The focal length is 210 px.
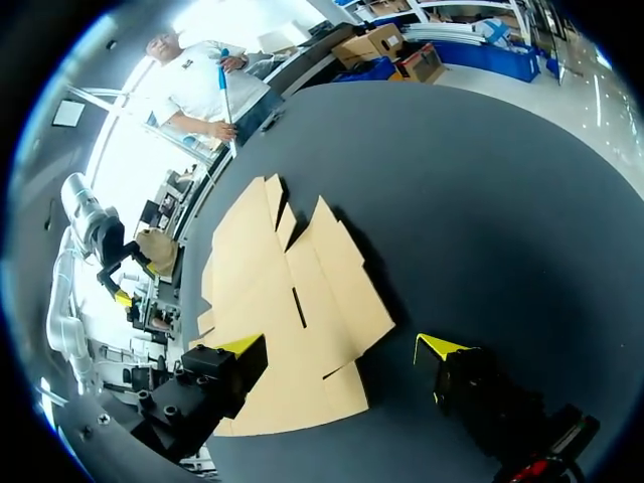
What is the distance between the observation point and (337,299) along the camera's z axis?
17.3 centimetres

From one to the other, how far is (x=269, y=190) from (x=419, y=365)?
31.3cm

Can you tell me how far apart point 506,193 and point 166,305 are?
143.76 inches

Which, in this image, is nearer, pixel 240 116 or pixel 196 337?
pixel 196 337

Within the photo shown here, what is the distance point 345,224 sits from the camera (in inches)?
7.87

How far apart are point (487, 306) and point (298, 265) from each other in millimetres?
175

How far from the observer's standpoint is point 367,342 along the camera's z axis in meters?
0.139

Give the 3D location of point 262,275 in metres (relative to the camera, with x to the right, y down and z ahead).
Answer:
(-0.093, 0.022, 0.250)

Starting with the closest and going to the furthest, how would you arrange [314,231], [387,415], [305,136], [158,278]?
1. [387,415]
2. [314,231]
3. [305,136]
4. [158,278]

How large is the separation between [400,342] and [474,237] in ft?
0.291

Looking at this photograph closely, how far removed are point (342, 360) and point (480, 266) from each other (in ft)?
0.399

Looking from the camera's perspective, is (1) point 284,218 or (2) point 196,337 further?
(2) point 196,337

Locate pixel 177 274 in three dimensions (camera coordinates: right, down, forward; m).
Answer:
(-1.988, 0.207, 2.080)

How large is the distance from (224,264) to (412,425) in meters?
0.352

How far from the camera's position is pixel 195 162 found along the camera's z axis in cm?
226.5

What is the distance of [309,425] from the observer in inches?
5.60

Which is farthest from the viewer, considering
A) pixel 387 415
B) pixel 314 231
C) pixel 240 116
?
pixel 240 116

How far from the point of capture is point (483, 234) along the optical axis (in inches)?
4.78

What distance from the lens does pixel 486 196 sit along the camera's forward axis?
0.127 m

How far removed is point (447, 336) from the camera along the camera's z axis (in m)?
0.116

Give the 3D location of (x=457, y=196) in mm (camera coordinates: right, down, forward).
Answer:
(93, -47, 142)

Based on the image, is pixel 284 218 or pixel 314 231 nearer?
pixel 314 231

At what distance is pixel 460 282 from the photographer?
0.402 feet
